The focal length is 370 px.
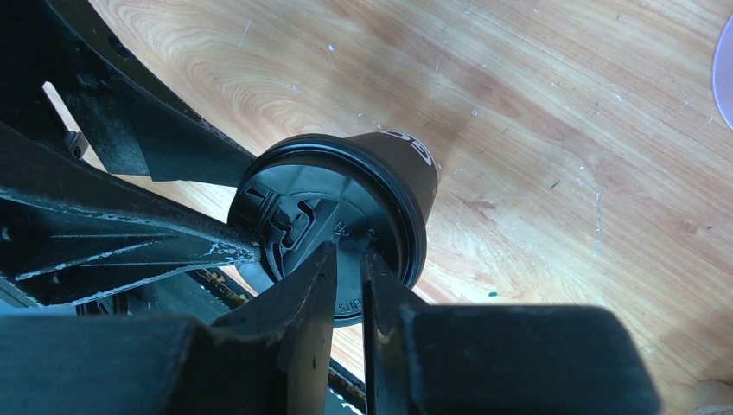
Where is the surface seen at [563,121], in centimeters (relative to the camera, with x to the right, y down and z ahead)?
(11.4, -4.8, 21.0)

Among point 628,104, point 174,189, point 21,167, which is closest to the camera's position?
point 21,167

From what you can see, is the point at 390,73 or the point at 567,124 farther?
the point at 390,73

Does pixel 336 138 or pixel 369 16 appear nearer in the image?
pixel 336 138

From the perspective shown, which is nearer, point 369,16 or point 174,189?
point 369,16

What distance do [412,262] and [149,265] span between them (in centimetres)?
10.8

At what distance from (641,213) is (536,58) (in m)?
0.107

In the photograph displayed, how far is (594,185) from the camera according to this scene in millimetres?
214

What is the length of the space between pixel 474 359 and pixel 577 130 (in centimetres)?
21.7

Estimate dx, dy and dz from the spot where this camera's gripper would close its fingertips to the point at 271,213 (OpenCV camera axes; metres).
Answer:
(-0.032, -0.015, 0.008)

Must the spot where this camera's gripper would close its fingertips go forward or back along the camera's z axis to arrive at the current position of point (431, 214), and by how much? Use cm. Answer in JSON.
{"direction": "forward", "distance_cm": 11.1}

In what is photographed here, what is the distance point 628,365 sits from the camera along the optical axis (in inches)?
1.26

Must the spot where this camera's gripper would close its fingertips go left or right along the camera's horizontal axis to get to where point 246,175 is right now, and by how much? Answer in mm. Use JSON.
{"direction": "left", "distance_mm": 42}

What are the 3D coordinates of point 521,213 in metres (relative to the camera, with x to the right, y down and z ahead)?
(0.101, 0.005, 0.235)

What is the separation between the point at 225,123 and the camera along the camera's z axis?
0.993ft

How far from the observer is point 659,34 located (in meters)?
0.181

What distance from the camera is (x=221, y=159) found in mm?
170

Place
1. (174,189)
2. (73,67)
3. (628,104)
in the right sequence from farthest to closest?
(174,189)
(628,104)
(73,67)

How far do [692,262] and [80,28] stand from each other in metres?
0.310

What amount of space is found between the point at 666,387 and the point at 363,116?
265 millimetres

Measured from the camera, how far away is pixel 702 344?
0.220 metres

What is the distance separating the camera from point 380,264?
0.381ft

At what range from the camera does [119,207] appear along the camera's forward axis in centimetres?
11.7

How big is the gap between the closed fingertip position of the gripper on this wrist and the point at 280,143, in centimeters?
5.3

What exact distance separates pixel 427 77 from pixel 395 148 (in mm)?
64

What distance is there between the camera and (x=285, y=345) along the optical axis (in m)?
0.061

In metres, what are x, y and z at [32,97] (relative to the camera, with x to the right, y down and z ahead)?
(-0.118, -0.039, 0.131)
